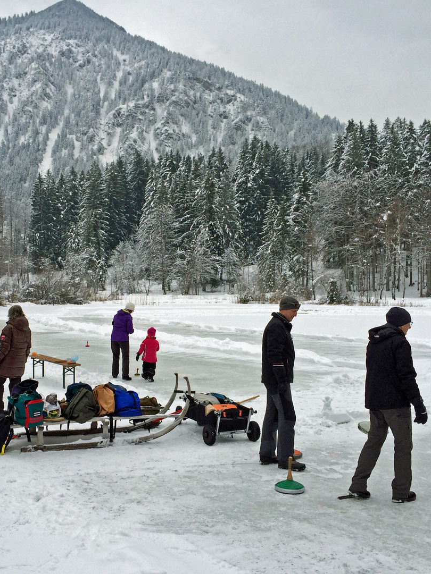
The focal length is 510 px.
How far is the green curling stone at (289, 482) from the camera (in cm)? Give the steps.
Edge pixels: (290, 456), (290, 494)
Physical size ~ 35.5 cm
Apparent size = 494 - 456 = 38 px
Depth = focal length * physical size / apparent size = 510 * 35.5 / 38 = 476.4 cm
